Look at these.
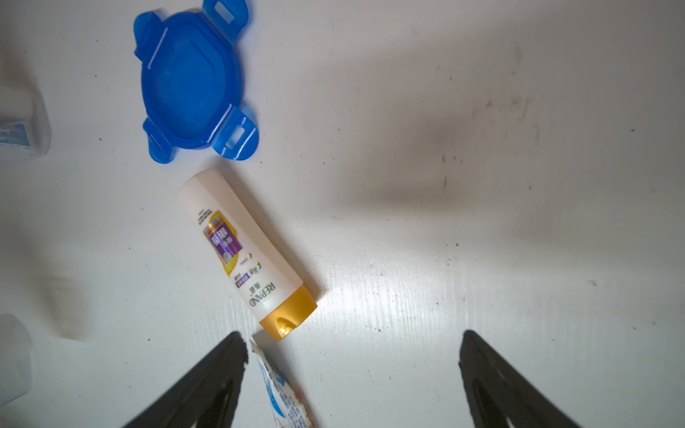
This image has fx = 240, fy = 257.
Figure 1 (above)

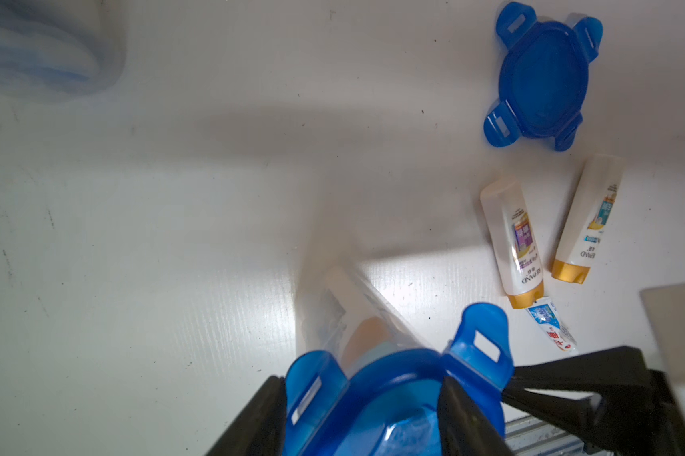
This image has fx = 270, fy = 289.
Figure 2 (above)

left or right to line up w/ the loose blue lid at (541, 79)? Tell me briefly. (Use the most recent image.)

Right for the loose blue lid at (541, 79).

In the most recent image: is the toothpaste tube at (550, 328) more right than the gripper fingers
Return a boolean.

true

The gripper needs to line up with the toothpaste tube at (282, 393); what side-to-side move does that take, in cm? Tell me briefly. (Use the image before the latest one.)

Probably 5.2 cm to the left.

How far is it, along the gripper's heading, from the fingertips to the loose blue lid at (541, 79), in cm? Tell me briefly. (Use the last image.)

19.8 cm or so.

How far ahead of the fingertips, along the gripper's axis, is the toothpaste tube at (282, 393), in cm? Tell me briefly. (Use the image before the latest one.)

4.4 cm in the pointing direction.

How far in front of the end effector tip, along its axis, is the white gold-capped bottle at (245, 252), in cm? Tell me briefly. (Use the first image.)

Around 7.1 cm forward.

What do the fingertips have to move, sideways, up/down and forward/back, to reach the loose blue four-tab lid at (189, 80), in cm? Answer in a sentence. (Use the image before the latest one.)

I'd say 11.7 cm to the left, 8.9 cm up and 13.0 cm forward.

